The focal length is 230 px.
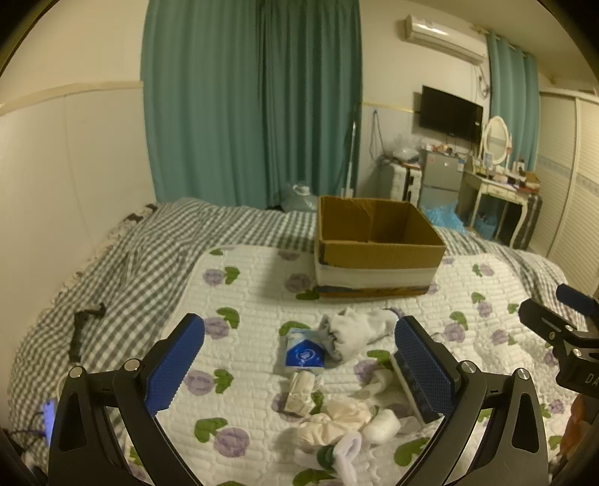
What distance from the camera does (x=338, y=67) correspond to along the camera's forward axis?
160.3 cm

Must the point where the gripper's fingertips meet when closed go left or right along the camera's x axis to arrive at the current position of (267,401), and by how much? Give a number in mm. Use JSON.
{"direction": "left", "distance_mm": 39}

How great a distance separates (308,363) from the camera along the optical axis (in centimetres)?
27.8

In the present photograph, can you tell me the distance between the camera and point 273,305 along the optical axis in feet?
1.267

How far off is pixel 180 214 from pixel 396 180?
1610 millimetres

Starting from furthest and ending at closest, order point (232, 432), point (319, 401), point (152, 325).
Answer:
point (152, 325), point (319, 401), point (232, 432)

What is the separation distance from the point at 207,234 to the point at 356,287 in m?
0.376

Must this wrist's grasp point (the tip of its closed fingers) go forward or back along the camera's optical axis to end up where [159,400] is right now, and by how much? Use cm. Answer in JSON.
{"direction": "back", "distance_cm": 7.2}

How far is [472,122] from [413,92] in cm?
67.6

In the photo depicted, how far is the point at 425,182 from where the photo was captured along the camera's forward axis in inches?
64.28

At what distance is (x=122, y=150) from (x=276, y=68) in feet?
6.046

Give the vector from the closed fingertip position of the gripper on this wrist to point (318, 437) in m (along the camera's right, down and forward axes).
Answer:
(0.024, 0.168, 0.059)

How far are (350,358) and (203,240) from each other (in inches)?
16.11

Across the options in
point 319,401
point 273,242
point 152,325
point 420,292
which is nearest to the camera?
point 319,401

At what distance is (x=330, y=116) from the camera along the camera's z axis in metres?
1.903

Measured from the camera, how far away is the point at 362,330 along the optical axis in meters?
0.290

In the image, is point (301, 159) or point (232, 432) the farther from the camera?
point (301, 159)

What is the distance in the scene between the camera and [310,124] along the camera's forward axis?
1952mm

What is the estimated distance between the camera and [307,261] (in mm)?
464

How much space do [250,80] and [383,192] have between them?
1.505m

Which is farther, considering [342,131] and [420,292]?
[342,131]

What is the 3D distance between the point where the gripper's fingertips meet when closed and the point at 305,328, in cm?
22.0

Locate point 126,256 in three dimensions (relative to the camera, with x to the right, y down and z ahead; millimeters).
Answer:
(-401, 12, 434)

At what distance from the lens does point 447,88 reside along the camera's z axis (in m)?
1.426

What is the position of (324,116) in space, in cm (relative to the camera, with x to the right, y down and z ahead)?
(25.7, -126.4, 188.6)

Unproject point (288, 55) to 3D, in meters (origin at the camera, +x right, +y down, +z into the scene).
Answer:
(-0.083, -1.848, 1.596)

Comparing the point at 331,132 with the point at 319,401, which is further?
the point at 331,132
